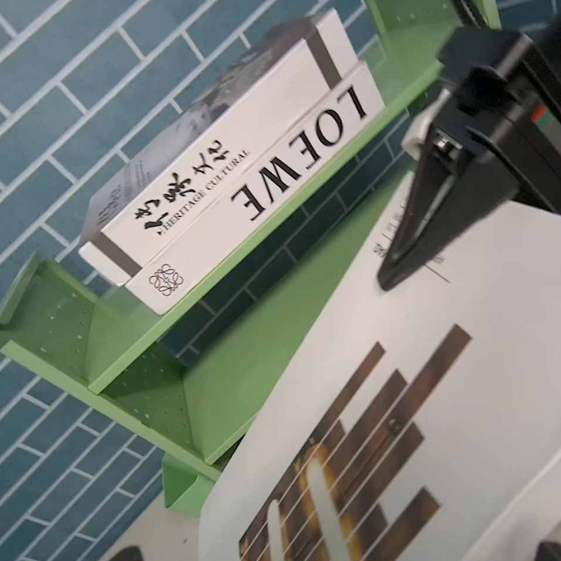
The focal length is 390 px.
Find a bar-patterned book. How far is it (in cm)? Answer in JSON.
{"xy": [154, 198], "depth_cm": 32.2}
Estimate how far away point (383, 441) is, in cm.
16.5
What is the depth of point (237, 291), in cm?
64.9
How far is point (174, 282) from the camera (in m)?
0.356
